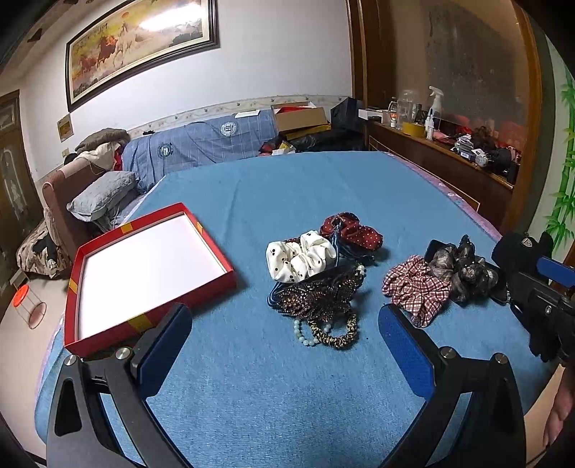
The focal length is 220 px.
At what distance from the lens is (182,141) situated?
5.087 feet

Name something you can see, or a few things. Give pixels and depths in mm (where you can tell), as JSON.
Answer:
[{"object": "white dotted scrunchie", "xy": [300, 259], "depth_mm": 269}, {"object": "red plaid scrunchie", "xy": [417, 290], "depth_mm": 219}, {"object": "leopard band", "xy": [340, 340]}, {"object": "pale bead bracelet", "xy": [304, 333]}, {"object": "grey pillow", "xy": [104, 194], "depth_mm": 1197}, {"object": "brown beaded hair clip", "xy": [316, 297], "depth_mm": 221}]

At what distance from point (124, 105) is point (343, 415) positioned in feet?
8.479

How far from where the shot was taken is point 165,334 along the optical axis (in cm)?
7.7

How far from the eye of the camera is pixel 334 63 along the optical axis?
1.461 meters

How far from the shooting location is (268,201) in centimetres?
47.2

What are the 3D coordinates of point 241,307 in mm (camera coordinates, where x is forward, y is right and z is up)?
(255, -53, -81)

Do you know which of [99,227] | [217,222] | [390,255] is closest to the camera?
[390,255]

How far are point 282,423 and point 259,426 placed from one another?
21 mm

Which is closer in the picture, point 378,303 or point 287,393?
point 287,393

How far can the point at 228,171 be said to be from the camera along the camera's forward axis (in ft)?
2.157

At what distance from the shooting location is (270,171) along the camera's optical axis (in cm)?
61.8

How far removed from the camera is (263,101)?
165.0cm

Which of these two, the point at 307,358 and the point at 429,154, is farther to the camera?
the point at 429,154

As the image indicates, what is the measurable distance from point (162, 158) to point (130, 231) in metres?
1.539

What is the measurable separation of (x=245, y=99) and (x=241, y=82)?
0.178m

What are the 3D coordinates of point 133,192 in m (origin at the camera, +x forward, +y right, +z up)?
(1.542, -1.307, 0.416)

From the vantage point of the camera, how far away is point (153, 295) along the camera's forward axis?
0.258 m
